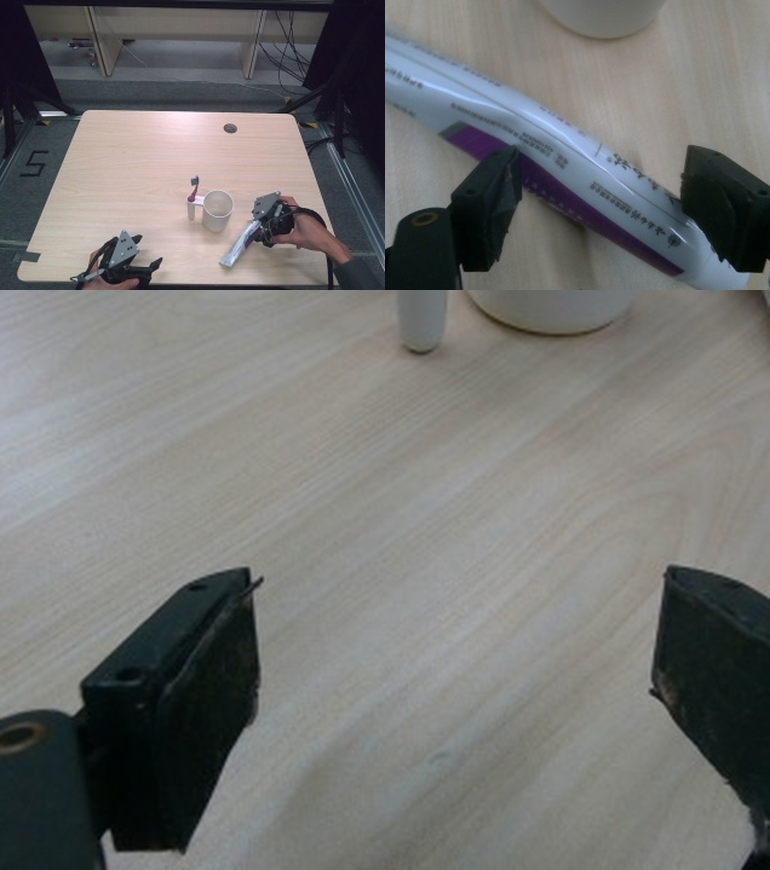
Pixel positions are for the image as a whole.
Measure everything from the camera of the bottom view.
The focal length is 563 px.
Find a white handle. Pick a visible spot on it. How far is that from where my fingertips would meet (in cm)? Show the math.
Where the fingertips would meet: at (461, 596), depth ≈ 11.4 cm
White handle: at (422, 299), depth ≈ 19.2 cm
Ahead = object depth − fingertip depth = 19.2 − 11.4 = 7.8 cm
Right of the fingertips ≈ -0.7 cm
Down from the fingertips ≈ -9.7 cm
Total distance = √(ahead² + right² + down²) = √(7.8² + (-0.7)² + (-9.7)²) = 12.5 cm
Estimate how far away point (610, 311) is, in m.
0.215
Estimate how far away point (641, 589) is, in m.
0.154
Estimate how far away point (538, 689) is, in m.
0.136
